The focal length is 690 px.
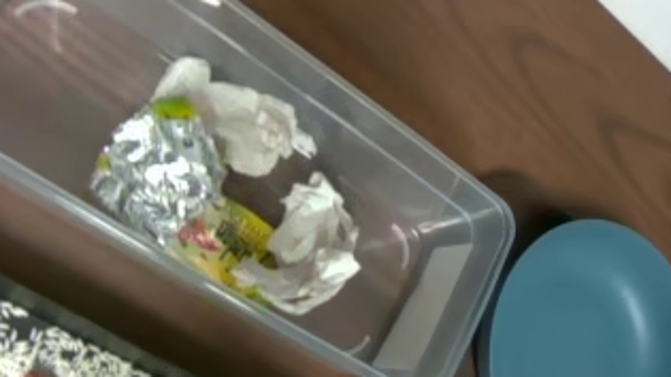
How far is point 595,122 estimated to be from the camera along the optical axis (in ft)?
1.913

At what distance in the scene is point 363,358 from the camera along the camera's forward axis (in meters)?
0.460

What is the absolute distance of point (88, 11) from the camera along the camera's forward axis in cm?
44.7

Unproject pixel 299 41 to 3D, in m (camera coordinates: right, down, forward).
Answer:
(-0.023, -0.102, 0.499)

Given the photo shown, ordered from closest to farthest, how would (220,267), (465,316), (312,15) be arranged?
(465,316) → (220,267) → (312,15)

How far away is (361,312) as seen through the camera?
470 mm

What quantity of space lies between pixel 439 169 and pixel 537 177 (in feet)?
0.558

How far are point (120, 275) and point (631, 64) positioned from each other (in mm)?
469

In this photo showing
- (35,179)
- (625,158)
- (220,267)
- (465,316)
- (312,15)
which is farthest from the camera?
(625,158)

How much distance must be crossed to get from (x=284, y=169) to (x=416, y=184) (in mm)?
87

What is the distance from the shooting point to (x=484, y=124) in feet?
1.774

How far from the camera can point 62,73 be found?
438 mm

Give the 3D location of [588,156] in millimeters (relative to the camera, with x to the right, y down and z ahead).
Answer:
(219, -28, 573)

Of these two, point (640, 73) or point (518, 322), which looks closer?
point (518, 322)

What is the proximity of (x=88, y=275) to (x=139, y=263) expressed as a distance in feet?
0.089

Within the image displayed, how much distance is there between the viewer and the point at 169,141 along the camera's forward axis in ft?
1.320

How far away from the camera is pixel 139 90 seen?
449mm

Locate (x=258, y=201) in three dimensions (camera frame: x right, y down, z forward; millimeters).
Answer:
(-46, 8, 455)

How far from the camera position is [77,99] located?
437 millimetres

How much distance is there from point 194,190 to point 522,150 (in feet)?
0.882

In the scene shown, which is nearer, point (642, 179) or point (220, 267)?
point (220, 267)

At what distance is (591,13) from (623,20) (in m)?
0.036
